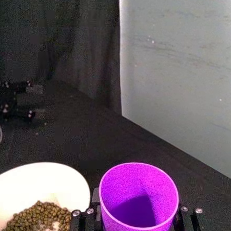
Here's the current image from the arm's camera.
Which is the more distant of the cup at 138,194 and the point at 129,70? point at 129,70
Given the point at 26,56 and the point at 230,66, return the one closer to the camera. point at 230,66
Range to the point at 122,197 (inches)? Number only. 6.3
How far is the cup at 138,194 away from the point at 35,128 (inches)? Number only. 17.3
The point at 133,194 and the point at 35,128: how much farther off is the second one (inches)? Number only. 14.8
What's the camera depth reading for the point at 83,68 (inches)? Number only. 37.5
